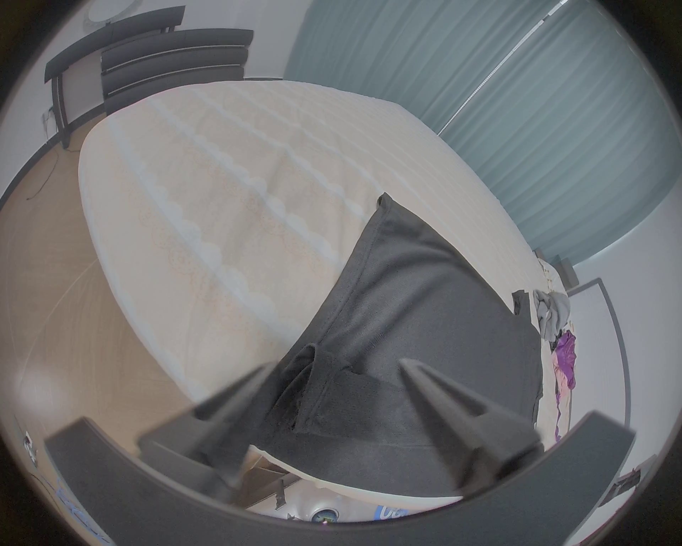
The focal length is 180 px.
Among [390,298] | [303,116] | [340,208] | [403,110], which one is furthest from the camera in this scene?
[403,110]

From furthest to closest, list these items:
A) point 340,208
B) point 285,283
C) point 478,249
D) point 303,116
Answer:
1. point 478,249
2. point 303,116
3. point 340,208
4. point 285,283

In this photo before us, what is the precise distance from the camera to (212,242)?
125 millimetres

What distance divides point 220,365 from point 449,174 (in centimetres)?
71.0

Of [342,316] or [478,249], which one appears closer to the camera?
[342,316]

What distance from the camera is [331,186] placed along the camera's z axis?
21.2 cm

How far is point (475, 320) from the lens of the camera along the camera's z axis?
0.224m

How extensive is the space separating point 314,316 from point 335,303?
0.067 feet

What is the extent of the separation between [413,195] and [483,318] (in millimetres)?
237

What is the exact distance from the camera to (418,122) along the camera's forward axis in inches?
32.66

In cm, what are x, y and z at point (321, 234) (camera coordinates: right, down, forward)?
(-1.9, -3.8, 17.6)

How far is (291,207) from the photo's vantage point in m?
0.173

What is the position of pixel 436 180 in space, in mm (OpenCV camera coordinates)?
(240, -233, 403)

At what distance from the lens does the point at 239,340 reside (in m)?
0.110

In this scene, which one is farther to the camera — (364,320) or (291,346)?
(364,320)

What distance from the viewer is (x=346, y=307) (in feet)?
0.494

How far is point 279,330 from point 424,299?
0.503 feet

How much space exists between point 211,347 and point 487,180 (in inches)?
69.91

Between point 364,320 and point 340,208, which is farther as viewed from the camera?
point 340,208

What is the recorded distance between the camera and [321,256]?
0.165 m

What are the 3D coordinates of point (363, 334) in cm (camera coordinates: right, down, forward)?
(1.9, 5.0, 14.6)

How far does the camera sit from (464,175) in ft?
2.106

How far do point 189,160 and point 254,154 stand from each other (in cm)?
7.4
